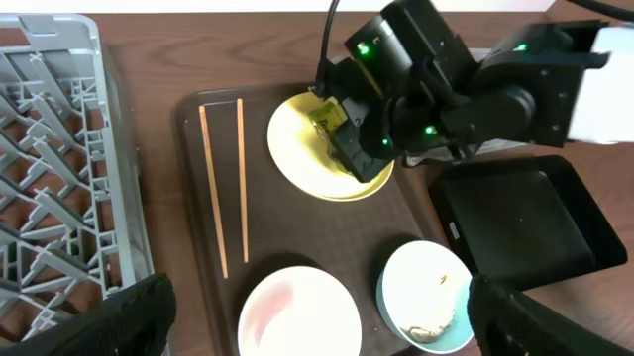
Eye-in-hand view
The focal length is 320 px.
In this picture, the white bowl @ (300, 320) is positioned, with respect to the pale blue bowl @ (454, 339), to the left.
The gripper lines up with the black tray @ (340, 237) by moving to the right.
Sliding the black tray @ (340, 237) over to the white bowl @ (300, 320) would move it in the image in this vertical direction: down.
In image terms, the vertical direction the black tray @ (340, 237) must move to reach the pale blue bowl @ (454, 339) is down.
